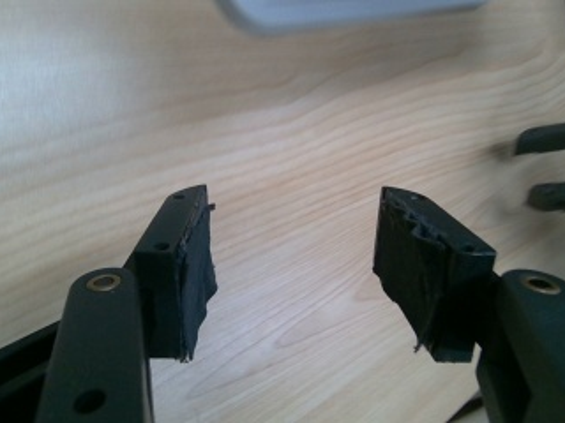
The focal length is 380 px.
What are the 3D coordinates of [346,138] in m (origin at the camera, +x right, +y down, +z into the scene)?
(0.036, -0.042, 0.222)

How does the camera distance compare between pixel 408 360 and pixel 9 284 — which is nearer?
pixel 9 284

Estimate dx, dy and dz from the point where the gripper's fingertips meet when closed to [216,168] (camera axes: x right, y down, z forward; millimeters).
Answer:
(-33, -22, 64)

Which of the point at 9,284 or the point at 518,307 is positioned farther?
the point at 9,284

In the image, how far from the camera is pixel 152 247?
0.075 metres

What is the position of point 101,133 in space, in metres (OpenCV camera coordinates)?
(-0.072, -0.031, 0.147)

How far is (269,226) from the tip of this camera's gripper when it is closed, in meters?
0.082

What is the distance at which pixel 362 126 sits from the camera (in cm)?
22.9

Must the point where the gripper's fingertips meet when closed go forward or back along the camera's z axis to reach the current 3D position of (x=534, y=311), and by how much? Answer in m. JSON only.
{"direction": "back", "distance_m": 0.047}

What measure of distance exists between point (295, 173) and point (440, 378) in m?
0.193

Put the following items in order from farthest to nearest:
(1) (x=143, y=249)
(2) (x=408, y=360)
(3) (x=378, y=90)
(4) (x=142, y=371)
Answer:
1. (2) (x=408, y=360)
2. (3) (x=378, y=90)
3. (1) (x=143, y=249)
4. (4) (x=142, y=371)

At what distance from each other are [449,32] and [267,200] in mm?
192

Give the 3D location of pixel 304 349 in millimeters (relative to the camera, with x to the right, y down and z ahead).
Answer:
(12, 75, 209)

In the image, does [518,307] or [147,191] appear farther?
[147,191]

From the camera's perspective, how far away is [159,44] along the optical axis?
15.9 cm

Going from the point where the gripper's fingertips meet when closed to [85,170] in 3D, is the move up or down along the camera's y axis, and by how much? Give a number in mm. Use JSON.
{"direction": "up", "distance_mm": 18}

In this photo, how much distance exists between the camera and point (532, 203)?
0.276 m

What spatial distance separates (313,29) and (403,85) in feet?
0.249

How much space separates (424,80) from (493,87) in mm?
87

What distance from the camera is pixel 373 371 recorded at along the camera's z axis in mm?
240

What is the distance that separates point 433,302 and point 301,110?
14.4 centimetres

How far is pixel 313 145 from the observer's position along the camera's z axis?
0.684 ft

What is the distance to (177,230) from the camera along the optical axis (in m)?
0.082

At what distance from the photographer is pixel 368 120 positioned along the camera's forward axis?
23.2 cm

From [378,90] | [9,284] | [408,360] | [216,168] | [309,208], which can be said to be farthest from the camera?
[408,360]

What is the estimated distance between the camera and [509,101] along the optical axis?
1.067 ft

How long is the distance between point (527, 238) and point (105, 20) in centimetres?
36.3
